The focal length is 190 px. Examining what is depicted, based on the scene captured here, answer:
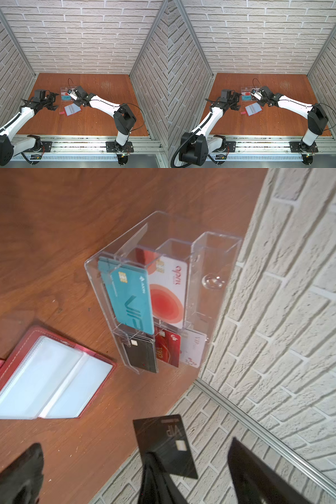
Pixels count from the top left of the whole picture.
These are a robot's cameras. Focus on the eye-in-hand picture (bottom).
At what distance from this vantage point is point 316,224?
0.40m

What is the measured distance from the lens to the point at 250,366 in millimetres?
716

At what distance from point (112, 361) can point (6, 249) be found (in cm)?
19.2

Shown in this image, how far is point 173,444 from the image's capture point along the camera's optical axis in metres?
0.19

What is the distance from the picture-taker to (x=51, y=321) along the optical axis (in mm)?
169

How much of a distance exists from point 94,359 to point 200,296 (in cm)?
15.4

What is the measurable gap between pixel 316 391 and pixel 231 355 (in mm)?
241

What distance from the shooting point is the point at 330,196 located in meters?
0.37

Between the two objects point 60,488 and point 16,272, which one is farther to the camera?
point 60,488

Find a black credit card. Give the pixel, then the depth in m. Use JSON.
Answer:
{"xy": [166, 444], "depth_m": 0.197}

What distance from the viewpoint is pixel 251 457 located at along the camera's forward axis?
8.2 centimetres

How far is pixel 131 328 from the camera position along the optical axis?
252 mm

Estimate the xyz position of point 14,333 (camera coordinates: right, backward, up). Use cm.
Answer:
(-13.5, -14.5, 0.2)

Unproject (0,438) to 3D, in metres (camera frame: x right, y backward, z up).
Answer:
(-0.193, -0.184, -0.110)

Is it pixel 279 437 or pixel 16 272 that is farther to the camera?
pixel 279 437

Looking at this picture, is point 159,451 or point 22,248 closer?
point 22,248

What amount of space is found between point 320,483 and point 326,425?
288 millimetres

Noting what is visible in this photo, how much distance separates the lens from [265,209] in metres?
0.43
